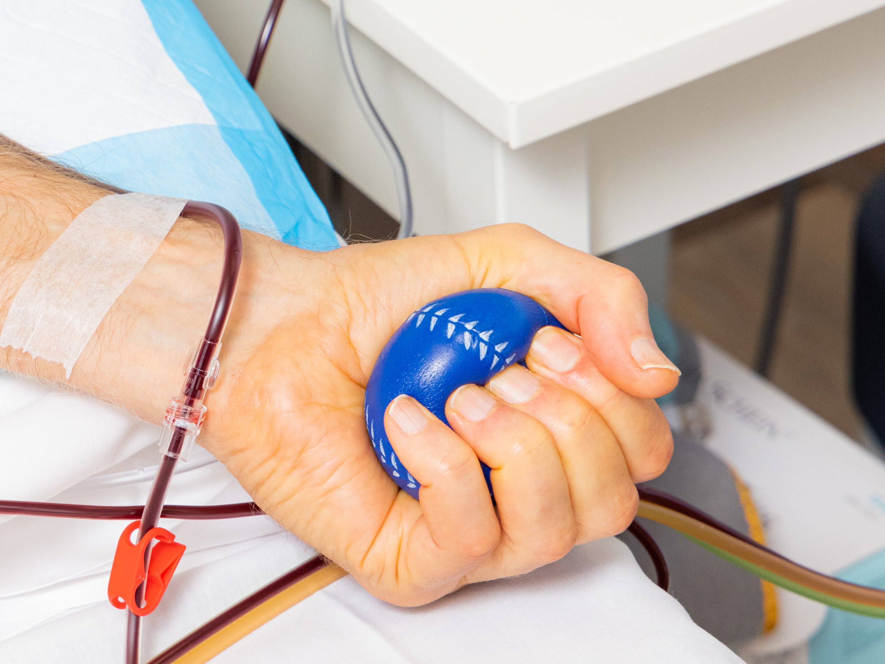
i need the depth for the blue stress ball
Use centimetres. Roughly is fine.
95
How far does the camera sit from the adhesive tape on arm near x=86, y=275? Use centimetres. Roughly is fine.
101
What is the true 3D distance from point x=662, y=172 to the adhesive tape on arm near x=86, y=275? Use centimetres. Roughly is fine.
29
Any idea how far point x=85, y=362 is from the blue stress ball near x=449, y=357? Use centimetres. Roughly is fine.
14
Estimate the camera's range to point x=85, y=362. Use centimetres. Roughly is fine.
100
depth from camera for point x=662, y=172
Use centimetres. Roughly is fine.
117
